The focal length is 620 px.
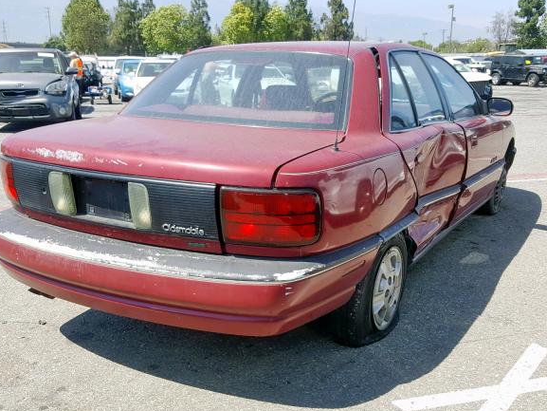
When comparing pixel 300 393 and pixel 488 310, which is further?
pixel 488 310

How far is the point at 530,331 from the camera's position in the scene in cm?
353

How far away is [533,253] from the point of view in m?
4.98

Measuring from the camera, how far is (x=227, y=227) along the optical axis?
2568 mm

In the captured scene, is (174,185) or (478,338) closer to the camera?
(174,185)

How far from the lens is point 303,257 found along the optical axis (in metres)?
2.62

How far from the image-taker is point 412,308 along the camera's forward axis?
381 centimetres

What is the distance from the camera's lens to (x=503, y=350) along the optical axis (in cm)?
329

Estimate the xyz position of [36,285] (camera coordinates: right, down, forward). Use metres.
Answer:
(-1.16, 0.39, 3.01)

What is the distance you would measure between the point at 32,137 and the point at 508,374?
8.73 feet

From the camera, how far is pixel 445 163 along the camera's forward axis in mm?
3992

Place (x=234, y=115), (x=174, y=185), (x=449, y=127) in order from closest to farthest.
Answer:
(x=174, y=185)
(x=234, y=115)
(x=449, y=127)

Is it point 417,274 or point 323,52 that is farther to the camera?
point 417,274

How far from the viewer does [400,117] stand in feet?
11.6

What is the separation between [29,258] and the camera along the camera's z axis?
2.95m

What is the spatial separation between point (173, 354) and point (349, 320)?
93 centimetres

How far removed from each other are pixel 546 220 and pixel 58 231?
15.6 ft

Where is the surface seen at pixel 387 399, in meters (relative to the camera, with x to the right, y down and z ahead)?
(0.52, 0.88, 2.80)

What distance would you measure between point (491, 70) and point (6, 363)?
3475 centimetres

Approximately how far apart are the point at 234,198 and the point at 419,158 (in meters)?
1.44

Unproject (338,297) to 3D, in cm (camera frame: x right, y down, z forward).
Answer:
(30, 42, 283)

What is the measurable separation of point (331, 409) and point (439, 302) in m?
1.47

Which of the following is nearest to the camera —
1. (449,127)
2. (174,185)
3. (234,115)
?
(174,185)
